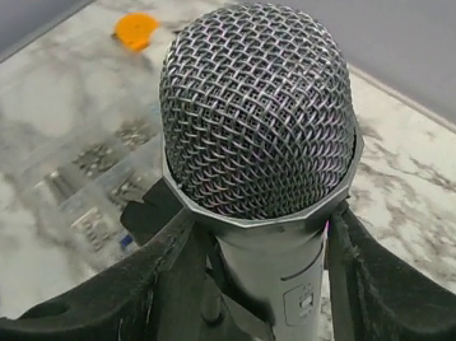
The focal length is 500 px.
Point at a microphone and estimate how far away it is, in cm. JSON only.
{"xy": [261, 129], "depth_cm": 10.0}
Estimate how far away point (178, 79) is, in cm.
10.6
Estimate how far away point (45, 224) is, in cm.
51.3
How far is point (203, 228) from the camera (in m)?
0.13
